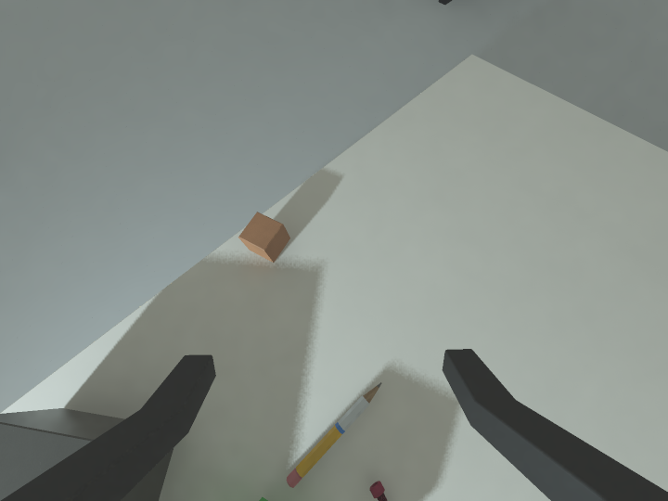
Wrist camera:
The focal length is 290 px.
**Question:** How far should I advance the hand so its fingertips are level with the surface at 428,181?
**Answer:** About 23.0 cm

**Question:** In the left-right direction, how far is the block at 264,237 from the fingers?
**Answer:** Left 5.7 cm

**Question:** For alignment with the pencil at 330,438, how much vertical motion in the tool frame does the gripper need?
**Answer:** Down 13.2 cm

